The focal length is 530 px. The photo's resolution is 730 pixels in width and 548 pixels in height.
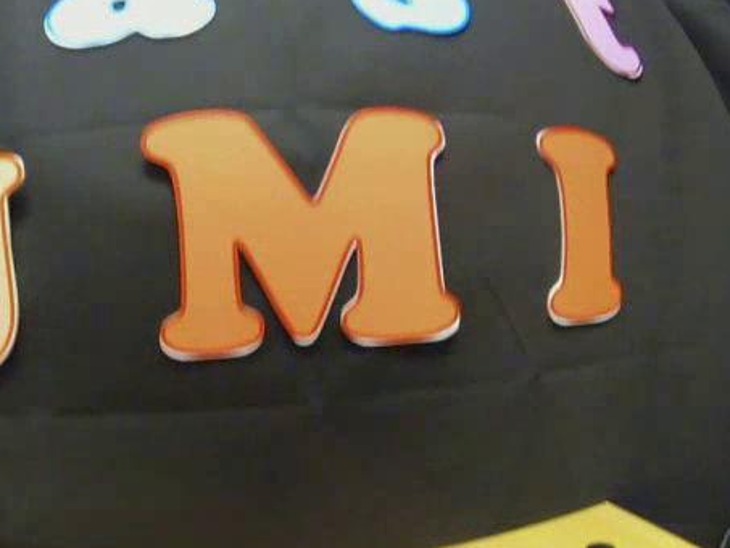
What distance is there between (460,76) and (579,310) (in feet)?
1.303

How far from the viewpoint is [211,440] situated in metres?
0.587

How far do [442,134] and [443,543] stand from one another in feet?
2.194

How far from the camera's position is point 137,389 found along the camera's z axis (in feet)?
1.820

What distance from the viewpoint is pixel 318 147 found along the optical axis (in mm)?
607

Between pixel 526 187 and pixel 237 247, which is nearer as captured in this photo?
pixel 237 247

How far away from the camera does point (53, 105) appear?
20.40 inches

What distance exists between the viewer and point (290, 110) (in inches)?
23.59

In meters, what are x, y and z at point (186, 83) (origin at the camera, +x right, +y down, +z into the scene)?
(-0.190, -0.270, 0.565)

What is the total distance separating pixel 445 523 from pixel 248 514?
1.034 ft

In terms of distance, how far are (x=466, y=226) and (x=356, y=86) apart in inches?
9.33

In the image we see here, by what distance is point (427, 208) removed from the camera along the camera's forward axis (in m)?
0.649

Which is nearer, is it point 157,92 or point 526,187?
point 157,92

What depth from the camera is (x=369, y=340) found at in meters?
0.633

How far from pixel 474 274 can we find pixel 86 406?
53.3 cm

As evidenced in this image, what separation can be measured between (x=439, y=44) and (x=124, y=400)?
689mm

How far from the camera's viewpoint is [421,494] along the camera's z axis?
0.693 meters

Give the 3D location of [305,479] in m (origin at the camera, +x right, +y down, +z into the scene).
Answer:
(-0.064, 0.303, 0.631)

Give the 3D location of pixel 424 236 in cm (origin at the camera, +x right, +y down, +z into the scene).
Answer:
(7.7, -5.4, 64.8)

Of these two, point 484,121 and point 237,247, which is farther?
point 484,121

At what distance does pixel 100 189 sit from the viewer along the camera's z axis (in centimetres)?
53.5
